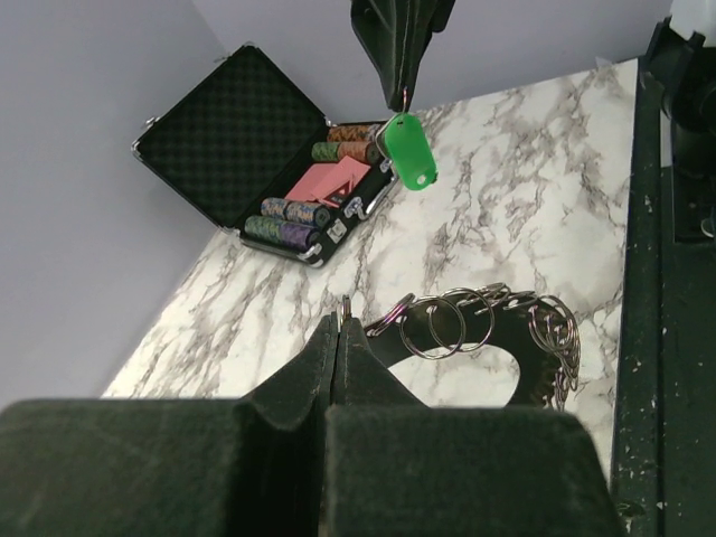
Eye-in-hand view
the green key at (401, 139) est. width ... 0.9 inches
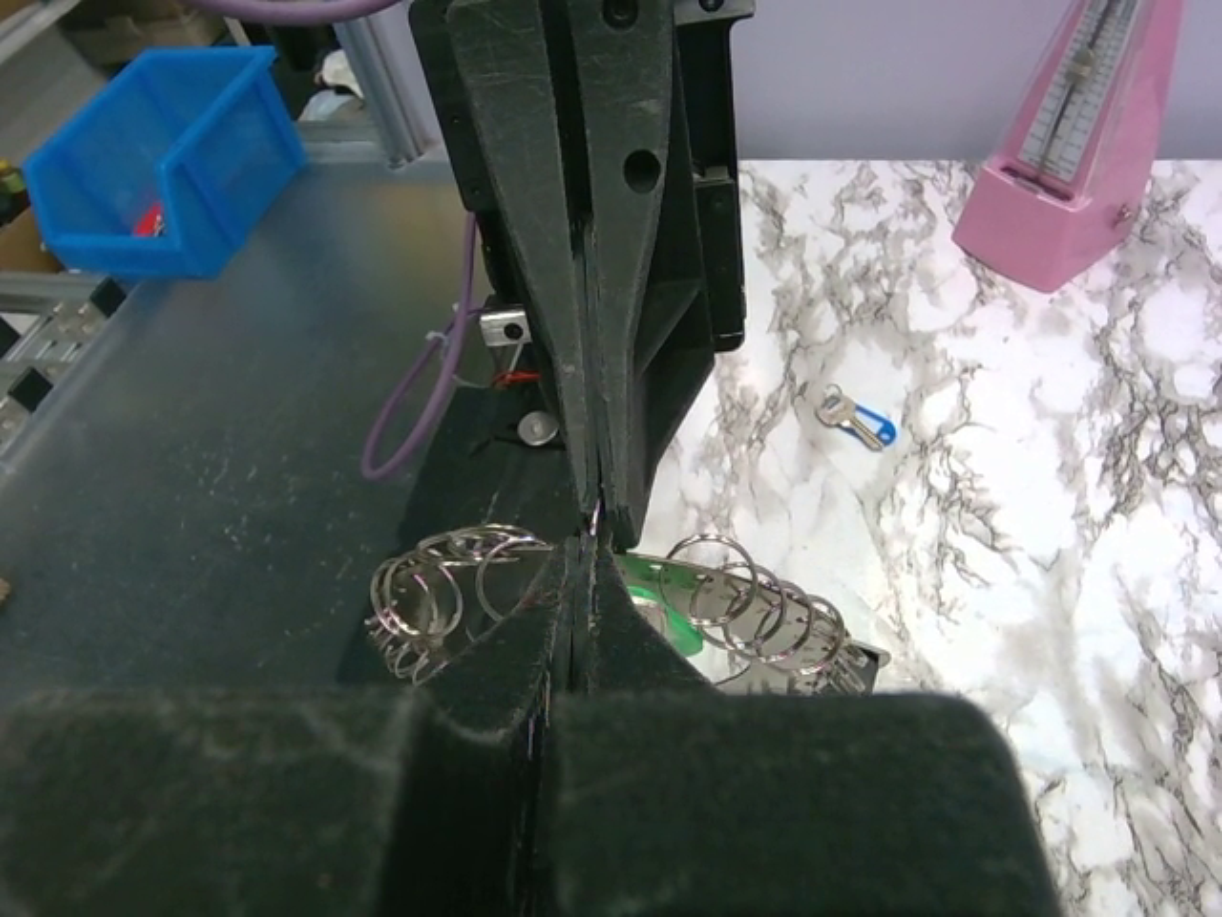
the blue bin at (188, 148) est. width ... 10.5 inches
